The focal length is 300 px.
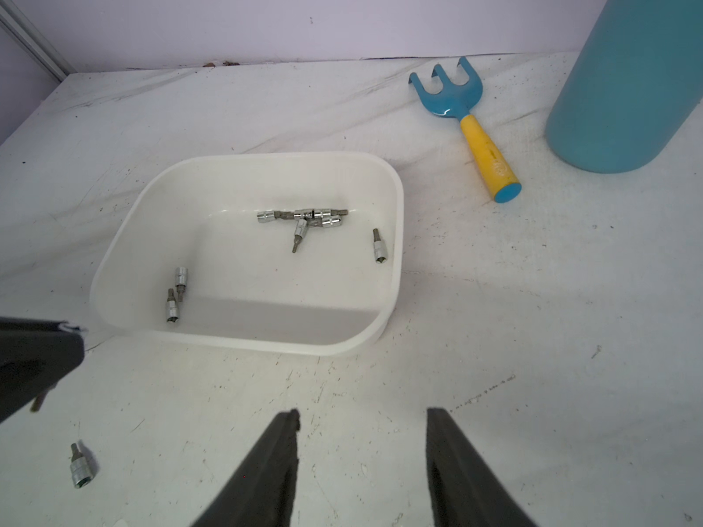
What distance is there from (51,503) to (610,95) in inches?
20.81

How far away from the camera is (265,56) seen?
0.467 m

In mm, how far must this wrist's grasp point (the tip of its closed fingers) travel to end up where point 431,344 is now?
156

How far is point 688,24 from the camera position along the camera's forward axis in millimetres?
178

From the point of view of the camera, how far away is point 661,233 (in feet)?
0.803

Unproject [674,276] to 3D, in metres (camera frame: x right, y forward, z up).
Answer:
(0.257, 0.228, -0.010)

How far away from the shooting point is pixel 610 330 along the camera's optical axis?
22.0 centimetres

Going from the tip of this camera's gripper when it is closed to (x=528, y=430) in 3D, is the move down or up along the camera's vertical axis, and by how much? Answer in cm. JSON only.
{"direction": "down", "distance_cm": 5.8}

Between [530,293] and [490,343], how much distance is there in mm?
54

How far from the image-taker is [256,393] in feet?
0.805

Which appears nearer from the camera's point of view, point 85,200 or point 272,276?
point 272,276

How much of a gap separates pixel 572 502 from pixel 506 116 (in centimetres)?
33.5

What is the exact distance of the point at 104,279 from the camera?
9.65 inches

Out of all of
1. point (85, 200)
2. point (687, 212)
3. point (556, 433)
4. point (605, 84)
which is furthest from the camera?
point (85, 200)

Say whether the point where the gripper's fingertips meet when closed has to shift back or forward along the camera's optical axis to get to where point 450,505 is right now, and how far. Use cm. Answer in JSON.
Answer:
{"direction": "back", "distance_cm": 2.1}

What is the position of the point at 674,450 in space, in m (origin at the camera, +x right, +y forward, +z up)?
(0.204, 0.184, -0.111)

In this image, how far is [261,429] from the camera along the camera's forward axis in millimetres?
233

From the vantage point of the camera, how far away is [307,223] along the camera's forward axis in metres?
0.307

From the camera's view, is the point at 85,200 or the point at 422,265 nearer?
the point at 422,265

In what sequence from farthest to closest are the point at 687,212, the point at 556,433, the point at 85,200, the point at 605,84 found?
1. the point at 85,200
2. the point at 687,212
3. the point at 605,84
4. the point at 556,433

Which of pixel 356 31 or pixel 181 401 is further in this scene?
pixel 356 31

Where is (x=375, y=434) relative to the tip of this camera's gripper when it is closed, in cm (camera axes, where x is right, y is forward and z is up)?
(1.5, 12.1, -6.7)

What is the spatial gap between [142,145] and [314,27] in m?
0.293

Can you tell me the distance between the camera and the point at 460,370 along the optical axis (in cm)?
22.6

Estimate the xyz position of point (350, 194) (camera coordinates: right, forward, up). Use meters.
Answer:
(-0.001, 0.293, 0.064)

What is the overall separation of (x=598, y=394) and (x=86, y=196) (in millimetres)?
586

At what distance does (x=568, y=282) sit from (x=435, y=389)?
139mm
